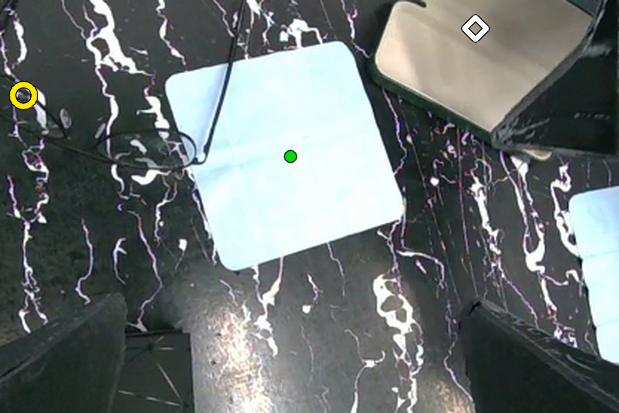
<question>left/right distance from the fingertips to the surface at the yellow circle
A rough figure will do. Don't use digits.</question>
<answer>Seventeen centimetres left</answer>
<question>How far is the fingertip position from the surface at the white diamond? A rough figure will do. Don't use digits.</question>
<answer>Thirty-seven centimetres</answer>
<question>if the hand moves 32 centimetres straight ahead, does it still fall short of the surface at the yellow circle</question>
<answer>Nope</answer>
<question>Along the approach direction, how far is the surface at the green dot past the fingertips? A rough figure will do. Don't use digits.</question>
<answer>Twenty-one centimetres</answer>
